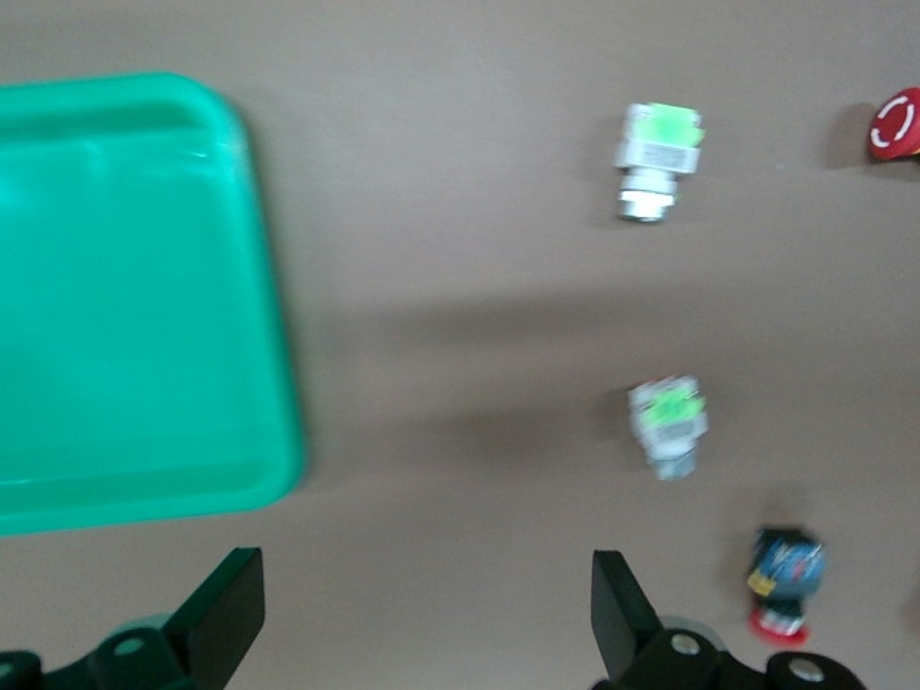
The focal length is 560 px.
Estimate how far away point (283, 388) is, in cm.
35.5
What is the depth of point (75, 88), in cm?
30.6
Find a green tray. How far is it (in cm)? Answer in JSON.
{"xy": [148, 408], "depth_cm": 37.6}
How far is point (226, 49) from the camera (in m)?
0.325
